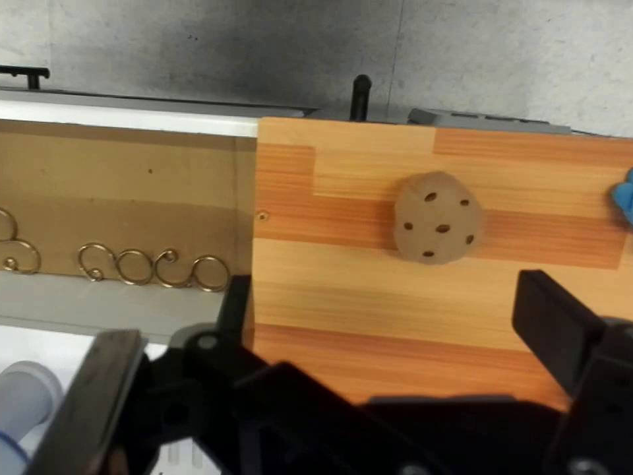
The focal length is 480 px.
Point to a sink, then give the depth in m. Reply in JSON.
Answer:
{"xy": [76, 165], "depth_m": 0.409}

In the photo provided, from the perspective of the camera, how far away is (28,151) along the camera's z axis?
1.339ft

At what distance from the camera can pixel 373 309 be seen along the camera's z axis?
0.322 meters

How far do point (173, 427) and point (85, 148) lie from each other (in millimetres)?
363

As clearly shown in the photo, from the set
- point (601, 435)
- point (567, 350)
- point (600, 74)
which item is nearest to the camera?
point (601, 435)

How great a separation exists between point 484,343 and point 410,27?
0.649 m

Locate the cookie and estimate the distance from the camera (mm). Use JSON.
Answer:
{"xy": [438, 218], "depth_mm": 286}

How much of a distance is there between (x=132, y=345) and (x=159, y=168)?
0.324 meters

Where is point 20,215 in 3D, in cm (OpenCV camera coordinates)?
(-26.7, -2.0, 43.1)

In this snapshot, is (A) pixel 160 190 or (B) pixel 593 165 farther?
(A) pixel 160 190

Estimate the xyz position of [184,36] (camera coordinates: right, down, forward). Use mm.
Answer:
(-234, -357, 855)

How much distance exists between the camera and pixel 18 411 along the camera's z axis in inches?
13.12

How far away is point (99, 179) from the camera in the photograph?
1.356 ft

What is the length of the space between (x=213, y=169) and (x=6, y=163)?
0.183m

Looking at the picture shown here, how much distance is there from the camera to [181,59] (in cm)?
86.8

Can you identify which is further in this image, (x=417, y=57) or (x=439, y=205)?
(x=417, y=57)

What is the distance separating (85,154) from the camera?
1.328 feet

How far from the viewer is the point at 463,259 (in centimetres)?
30.6

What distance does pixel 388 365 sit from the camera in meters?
0.335
